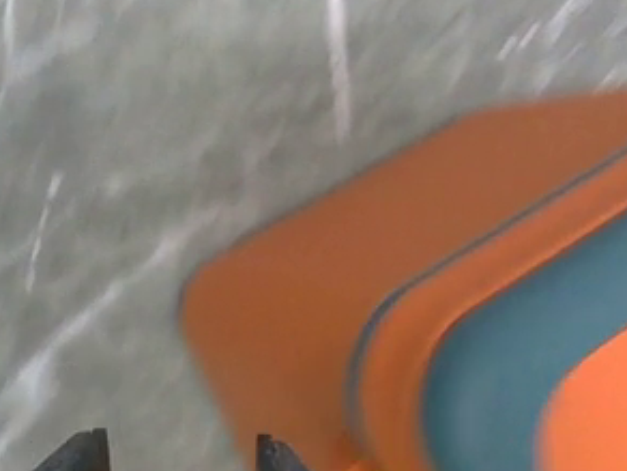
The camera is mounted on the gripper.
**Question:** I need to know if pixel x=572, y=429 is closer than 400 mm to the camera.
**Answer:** Yes

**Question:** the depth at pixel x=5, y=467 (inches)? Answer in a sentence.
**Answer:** Looking through the camera, pixel x=5, y=467 is about 10.9 in away.

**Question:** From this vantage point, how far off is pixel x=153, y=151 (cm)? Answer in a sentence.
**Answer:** The range from the camera to pixel x=153, y=151 is 29.6 cm.

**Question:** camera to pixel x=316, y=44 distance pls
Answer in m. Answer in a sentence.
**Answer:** Pixel x=316, y=44 appears at a camera distance of 0.320 m.

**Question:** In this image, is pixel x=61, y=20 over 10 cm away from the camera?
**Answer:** Yes

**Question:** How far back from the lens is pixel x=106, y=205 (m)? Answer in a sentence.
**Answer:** The range from the camera to pixel x=106, y=205 is 0.289 m.

